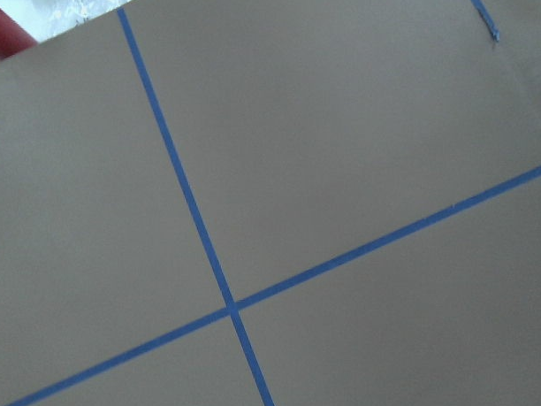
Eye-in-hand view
[request] Please report the distance between the lens and the spot at (508, 208). Report lengths in centimeters. Just the number.
[reply] 44.2
[request] Is the spot at (530, 294) less than 30 centimetres away from where the picture was taken? Return a boolean.
[reply] false
[request] Give the depth of the spot at (126, 134) relative to the camera. Report lengths in centimeters. Just the number.
[reply] 49.5
[request] Need depth of the spot at (293, 64) from the camera. Report lengths in centimeters. Just the number.
[reply] 49.1
[request] In three-dimensional space, how far apart are the spot at (293, 64) and the spot at (126, 134), in centimeters? Just the number.
[reply] 21.6
